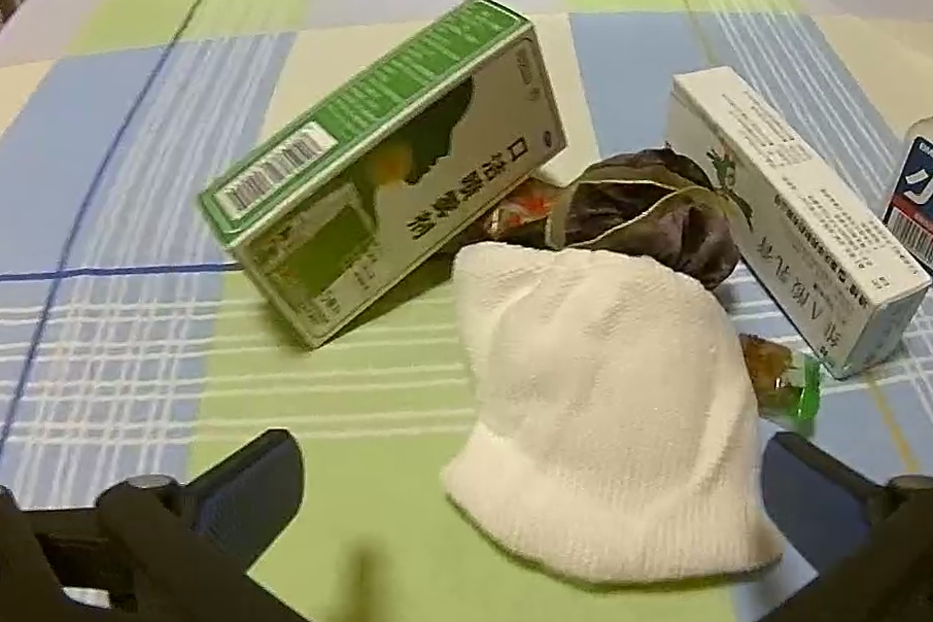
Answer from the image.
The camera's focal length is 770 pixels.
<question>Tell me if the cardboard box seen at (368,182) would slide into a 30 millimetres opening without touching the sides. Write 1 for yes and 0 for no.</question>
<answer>0</answer>
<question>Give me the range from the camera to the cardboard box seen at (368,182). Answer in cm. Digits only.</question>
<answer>22.2</answer>
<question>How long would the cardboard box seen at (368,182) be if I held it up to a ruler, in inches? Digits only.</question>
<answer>4.4</answer>
